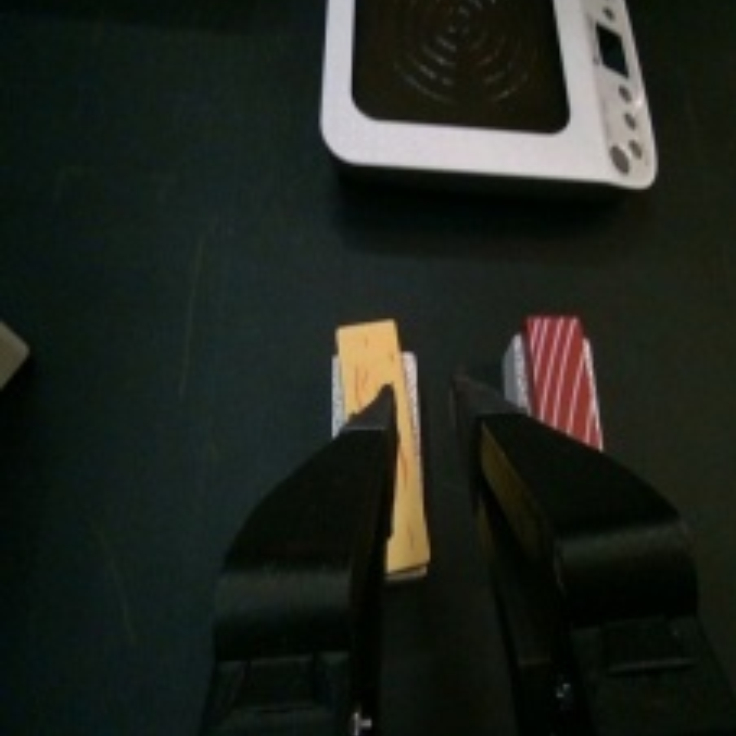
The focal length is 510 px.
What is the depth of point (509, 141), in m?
0.25
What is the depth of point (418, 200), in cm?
26.7
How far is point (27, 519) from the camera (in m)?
0.20
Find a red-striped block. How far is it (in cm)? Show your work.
Position in the image: (561, 382)
Edge pixels: (503, 382), (594, 382)
Span in pixels = 594 - 503 = 91 px
True span ~ 4.0 cm
Depth = focal length * true span / span in pixels = 510 * 4.0 / 91 = 22.4 cm
